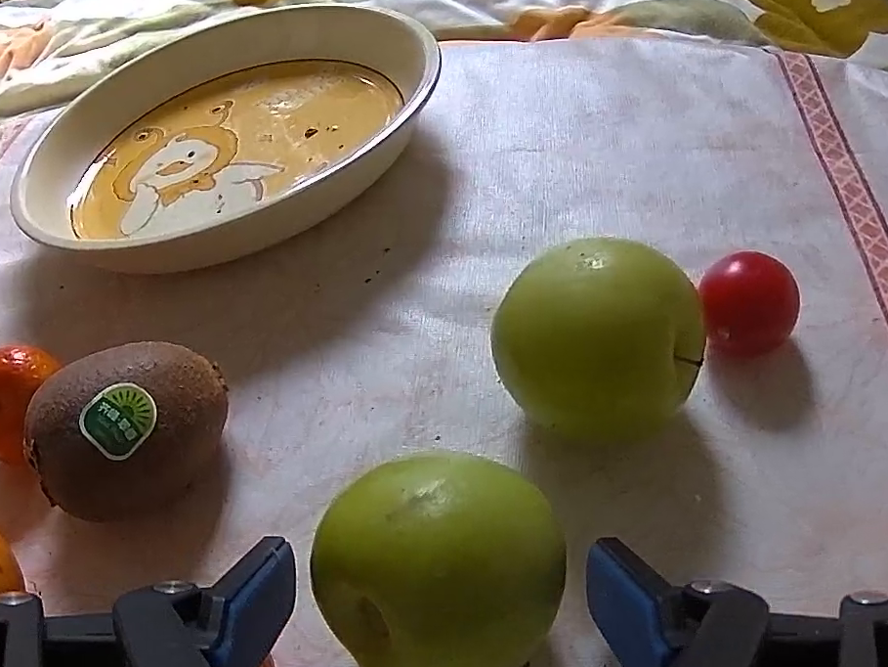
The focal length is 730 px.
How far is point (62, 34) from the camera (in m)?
0.961
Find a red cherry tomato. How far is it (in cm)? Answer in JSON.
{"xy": [747, 291], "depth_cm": 19.4}
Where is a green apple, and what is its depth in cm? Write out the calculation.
Position in the image: (438, 561)
Edge pixels: (337, 637), (548, 502)
Apparent size = √((548 − 337)² + (637 − 502)²) = 250 px
True size ≈ 4.7 cm
Distance = focal length × true size ÷ apparent size = 730 × 4.7 ÷ 250 = 13.7 cm
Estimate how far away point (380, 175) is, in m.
0.268
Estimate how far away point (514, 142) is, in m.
0.294
